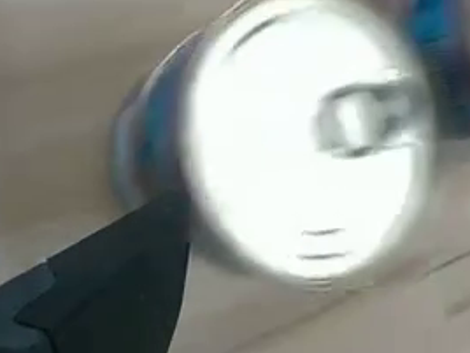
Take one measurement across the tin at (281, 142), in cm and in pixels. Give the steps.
Physical span ≈ 8.6 cm
Endpoints: (212, 258), (363, 5)
Span in pixels = sqrt((363 - 212)^2 + (258 - 5)^2) = 295 px
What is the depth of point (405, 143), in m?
0.172
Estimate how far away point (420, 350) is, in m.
0.469
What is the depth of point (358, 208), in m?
0.160
